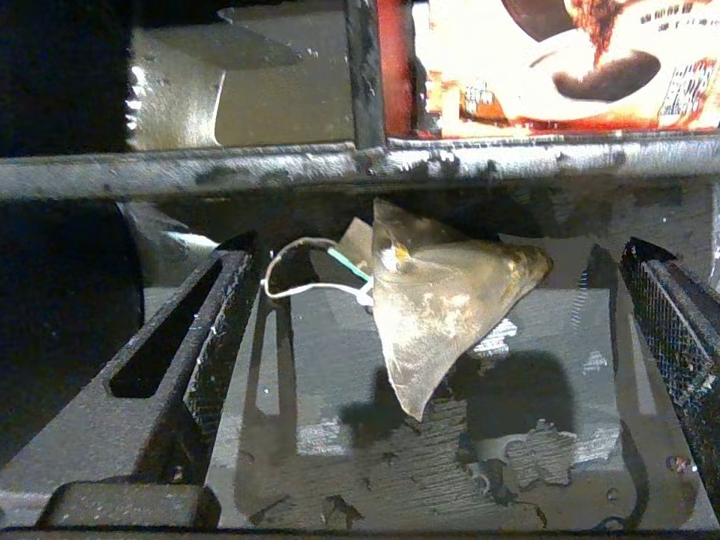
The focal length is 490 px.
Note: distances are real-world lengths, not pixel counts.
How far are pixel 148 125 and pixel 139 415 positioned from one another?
10.0 cm

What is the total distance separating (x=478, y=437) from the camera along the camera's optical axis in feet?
0.44

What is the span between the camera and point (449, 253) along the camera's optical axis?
0.11 m

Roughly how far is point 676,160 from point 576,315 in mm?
69

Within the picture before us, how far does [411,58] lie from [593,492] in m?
0.12

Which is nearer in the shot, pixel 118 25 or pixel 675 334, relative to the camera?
pixel 675 334

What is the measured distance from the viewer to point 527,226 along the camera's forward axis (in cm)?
13.1

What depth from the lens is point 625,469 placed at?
5.05 inches

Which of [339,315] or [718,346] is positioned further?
[339,315]

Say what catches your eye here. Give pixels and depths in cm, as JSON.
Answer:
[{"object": "tea bag", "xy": [439, 315], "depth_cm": 10.9}]

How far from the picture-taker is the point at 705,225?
0.12 metres

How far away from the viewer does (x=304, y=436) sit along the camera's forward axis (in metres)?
0.14

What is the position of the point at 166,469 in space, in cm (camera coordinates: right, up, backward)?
(-2.6, -2.7, -6.9)

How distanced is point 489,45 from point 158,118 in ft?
0.31

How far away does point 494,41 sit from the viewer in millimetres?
101

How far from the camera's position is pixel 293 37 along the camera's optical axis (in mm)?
138

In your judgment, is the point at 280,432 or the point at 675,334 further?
the point at 280,432

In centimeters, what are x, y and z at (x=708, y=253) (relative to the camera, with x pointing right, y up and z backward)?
(9.6, 0.5, -12.4)
